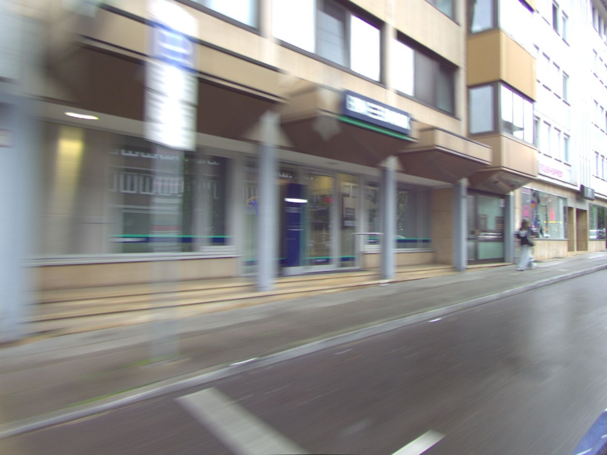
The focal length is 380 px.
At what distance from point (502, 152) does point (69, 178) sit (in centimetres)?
1084

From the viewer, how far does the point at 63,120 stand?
580 cm

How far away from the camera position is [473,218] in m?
12.2

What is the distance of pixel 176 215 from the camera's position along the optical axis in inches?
284

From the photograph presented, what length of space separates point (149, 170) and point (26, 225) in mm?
2116

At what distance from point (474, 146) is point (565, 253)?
36.5 feet

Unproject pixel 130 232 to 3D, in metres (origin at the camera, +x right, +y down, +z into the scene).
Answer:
(-3.03, 0.08, 6.72)

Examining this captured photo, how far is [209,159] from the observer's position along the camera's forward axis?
7.70m

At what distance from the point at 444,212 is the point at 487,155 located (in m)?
2.23

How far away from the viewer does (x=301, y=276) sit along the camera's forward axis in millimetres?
7584

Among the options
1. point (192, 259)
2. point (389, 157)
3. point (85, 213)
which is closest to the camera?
point (85, 213)

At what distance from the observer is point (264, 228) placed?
270 inches

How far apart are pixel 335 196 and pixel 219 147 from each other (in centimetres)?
324

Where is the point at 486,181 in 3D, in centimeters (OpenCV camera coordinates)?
(582, -139, 1174)

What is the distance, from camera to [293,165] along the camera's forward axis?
9.27 metres

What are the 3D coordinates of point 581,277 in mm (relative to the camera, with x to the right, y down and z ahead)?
(8123, 1405, 10779)

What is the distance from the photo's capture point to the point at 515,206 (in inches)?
541

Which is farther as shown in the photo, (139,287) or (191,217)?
(191,217)

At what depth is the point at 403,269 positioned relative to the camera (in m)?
9.74

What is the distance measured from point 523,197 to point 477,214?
3248 millimetres

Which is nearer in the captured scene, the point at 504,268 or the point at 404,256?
the point at 404,256

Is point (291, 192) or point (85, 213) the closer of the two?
point (85, 213)

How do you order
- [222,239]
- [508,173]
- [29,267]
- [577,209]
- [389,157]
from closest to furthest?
[29,267] < [222,239] < [389,157] < [508,173] < [577,209]
